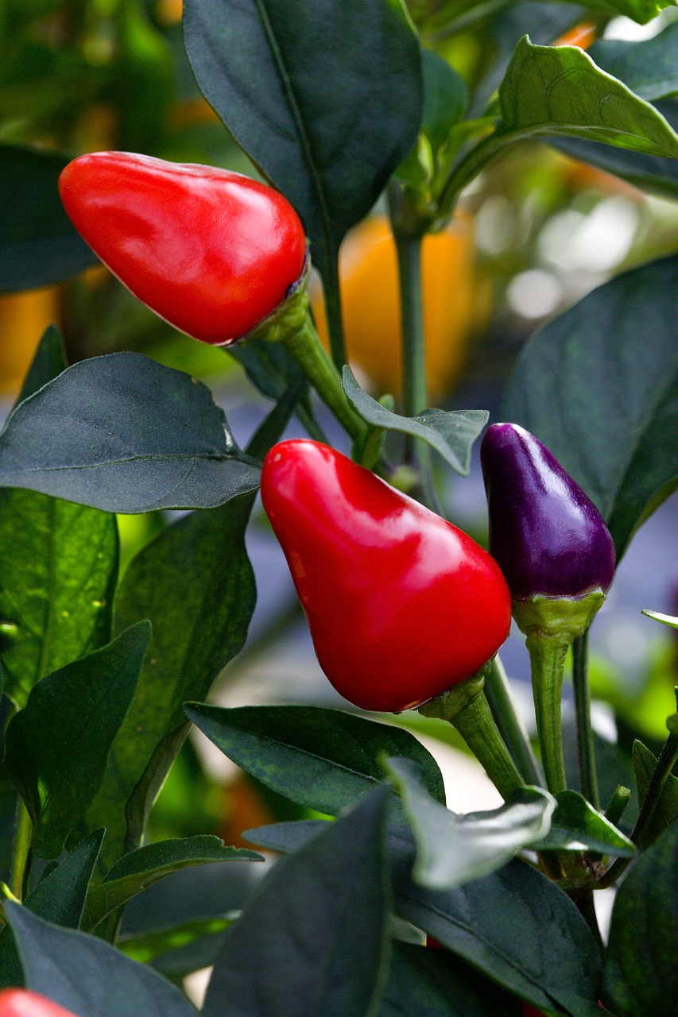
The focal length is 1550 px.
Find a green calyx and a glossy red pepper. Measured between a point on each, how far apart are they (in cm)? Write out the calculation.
Green calyx: pixel (550, 667), depth ≈ 16.4 cm
Glossy red pepper: pixel (381, 581), depth ≈ 14.8 cm
Offset across the image ≈ 2.1 cm
Depth offset = 16.4 − 14.8 = 1.6 cm
Straight-line distance = √(offset across the image² + depth offset²) = √(2.1² + 1.6²) = 2.6 cm
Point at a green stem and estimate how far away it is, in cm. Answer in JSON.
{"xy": [414, 353], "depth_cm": 19.1}
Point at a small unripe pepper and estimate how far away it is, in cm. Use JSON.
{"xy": [544, 563], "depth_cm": 15.8}
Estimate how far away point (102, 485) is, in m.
0.143
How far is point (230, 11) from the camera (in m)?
0.171
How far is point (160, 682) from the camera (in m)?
0.187
